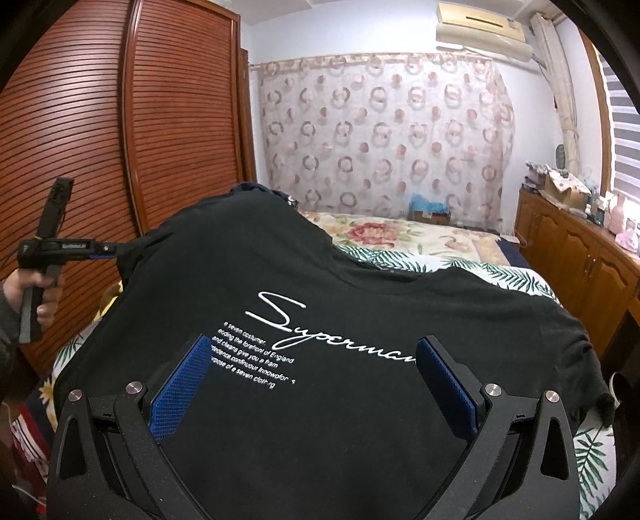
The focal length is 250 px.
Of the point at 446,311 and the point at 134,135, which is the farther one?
the point at 134,135

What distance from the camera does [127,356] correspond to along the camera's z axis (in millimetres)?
196

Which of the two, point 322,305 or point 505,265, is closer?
point 322,305

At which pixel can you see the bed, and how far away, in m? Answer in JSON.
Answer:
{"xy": [460, 248], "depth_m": 1.056}

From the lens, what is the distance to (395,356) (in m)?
0.209

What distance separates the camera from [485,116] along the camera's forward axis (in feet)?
4.466

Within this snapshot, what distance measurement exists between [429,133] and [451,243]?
1.131 metres

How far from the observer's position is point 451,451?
4.65 inches

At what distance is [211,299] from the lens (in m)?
0.263

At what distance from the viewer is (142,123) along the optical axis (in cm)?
64.8

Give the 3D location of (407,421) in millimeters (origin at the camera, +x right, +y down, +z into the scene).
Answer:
(71, 120, 151)

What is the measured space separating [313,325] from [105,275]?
842 millimetres

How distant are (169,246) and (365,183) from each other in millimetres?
1989

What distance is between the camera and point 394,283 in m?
0.327

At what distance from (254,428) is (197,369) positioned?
3.90 inches

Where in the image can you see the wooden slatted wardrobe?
(80, 140)

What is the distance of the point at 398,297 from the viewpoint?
294 mm

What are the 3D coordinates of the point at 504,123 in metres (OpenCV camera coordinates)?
(1.559, -1.161, 1.311)

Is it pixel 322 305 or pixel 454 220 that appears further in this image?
pixel 454 220
